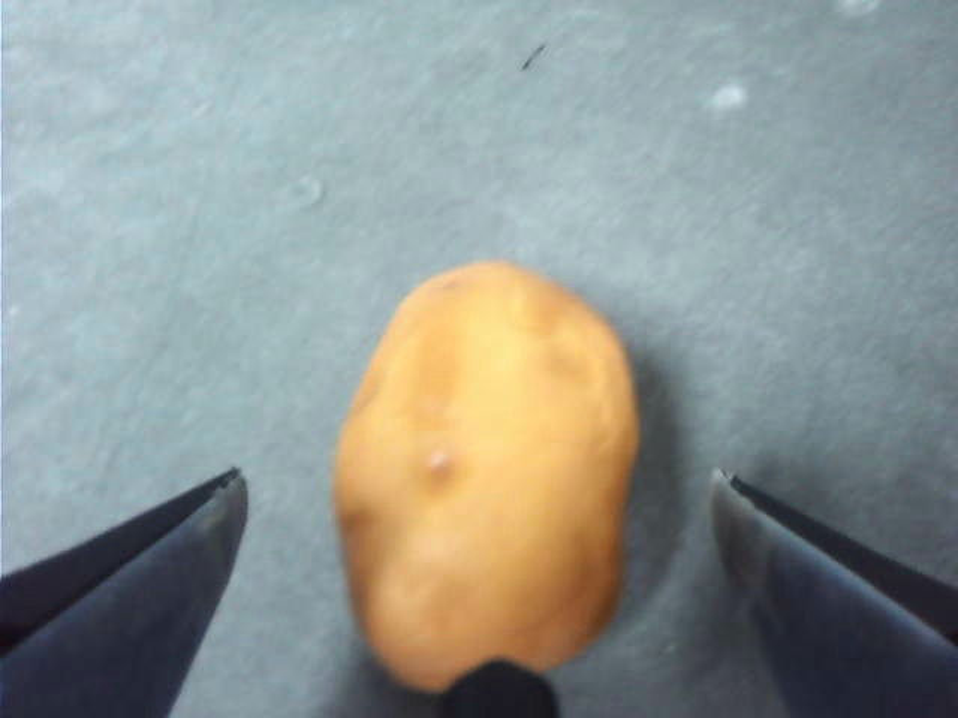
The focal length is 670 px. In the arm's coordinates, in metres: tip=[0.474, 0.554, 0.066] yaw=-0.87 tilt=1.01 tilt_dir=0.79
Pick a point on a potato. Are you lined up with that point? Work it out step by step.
Potato: at (487, 471)
Going straight down, the gripper lands at: (490, 486)
Error right in the picture ≈ 0.001 m
Error up in the picture ≈ -0.003 m
Picture right, in the arm's axes = (cos(yaw), sin(yaw)) = (cos(-0.87), sin(-0.87)) = (0.645, -0.764)
Picture up, in the arm's axes = (-sin(yaw), cos(yaw)) = (0.764, 0.645)
Move = error right × picture right + error up × picture up = 0.001 × (0.645, -0.764) + (-0.003) × (0.764, 0.645) = (-0.002, -0.003) m
Target = tip + move = (0.474, 0.554) + (-0.002, -0.003) = (0.472, 0.551) m
Distance to move = √((-0.002)² + (-0.003)²) = 0.004 m
Lined up (within 0.02 m)? 0.004 < 0.02, so yes
